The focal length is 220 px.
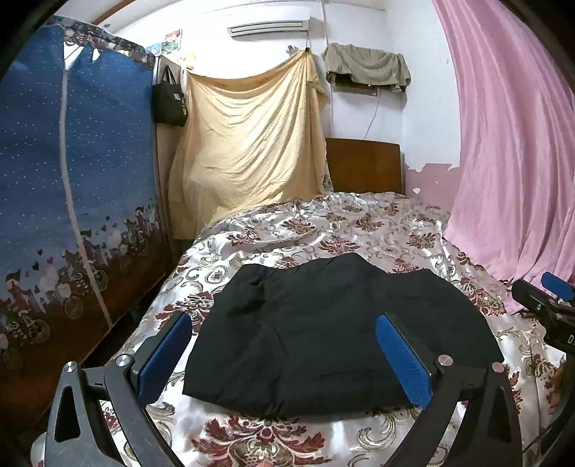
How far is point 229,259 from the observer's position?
26.48 inches

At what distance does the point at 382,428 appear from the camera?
0.667 feet

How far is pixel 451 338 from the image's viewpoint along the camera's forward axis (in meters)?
0.257

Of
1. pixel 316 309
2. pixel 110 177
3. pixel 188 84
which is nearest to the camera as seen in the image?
pixel 316 309

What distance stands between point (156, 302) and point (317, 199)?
1372mm

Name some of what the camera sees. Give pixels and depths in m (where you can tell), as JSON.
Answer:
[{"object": "wooden headboard", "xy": [363, 165], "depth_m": 1.733}, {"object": "black garment", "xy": [323, 334], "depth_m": 0.277}, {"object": "floral satin bedspread", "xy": [359, 222], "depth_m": 1.011}, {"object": "beige sheet", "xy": [252, 144], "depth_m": 1.432}, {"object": "pink curtain", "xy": [510, 162]}, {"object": "blue fabric wardrobe", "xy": [72, 198]}]

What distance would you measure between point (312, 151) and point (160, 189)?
1207 mm

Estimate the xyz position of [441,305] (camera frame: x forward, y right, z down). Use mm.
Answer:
(332, 296, 105)

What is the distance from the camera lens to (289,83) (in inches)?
56.28

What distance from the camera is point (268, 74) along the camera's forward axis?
56.07 inches

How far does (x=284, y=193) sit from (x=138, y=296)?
1078 mm

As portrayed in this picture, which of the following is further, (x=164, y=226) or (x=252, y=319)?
(x=164, y=226)

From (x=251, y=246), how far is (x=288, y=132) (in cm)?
112.3

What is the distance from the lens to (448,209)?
3.833 ft

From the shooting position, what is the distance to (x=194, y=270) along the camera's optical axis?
588 millimetres

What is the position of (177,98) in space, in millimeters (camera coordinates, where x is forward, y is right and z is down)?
(1089, -710, -1006)

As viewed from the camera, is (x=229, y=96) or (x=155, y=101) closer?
(x=155, y=101)

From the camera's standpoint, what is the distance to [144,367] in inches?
2.42
